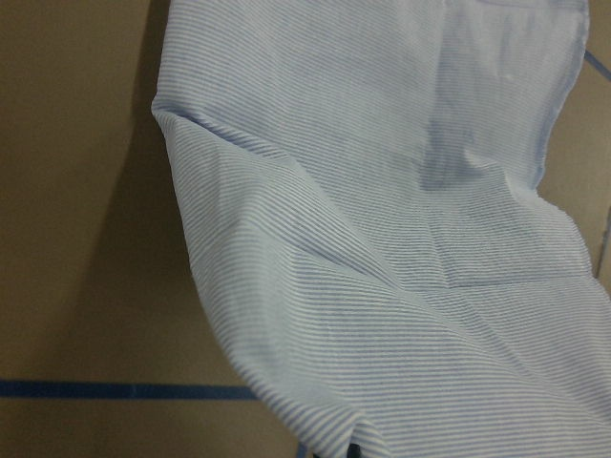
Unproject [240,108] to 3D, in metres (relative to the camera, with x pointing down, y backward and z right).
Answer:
(-0.075, -0.269, -0.040)

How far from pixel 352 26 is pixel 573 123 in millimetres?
329

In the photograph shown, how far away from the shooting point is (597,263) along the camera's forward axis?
56.5 centimetres

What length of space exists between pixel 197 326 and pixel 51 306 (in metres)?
0.085

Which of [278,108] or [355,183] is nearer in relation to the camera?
[278,108]

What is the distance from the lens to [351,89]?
0.316 metres

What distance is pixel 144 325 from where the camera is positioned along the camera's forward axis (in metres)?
0.272

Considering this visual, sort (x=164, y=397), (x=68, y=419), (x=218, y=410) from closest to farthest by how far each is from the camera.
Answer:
(x=68, y=419), (x=164, y=397), (x=218, y=410)

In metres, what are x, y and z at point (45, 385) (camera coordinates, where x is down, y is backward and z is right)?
(0.086, -0.246, -0.145)

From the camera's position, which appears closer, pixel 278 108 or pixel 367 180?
pixel 278 108

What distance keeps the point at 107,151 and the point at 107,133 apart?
0.010 m

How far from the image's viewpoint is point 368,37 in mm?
319

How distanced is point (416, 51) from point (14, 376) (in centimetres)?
34.4

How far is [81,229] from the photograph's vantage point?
0.250 metres

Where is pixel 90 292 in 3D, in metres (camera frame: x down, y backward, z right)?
(0.035, -0.255, -0.124)

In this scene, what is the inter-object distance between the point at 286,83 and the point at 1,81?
6.18 inches

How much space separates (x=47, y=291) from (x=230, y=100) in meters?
0.149

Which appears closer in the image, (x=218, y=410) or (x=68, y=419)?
(x=68, y=419)

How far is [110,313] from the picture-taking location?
0.261 metres

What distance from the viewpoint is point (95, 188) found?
0.251 metres

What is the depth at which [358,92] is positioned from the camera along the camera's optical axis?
0.319 m

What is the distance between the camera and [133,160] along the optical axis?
0.258m

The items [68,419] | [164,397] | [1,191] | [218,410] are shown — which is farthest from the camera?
[218,410]
